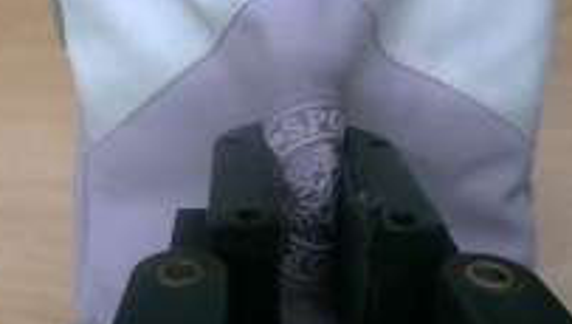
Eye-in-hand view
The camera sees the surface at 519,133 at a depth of 123 mm.
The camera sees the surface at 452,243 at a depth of 79 mm.
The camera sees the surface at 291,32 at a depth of 100 mm.
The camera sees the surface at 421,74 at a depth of 117 mm.
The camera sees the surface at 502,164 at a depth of 124 mm.
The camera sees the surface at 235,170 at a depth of 91 mm.
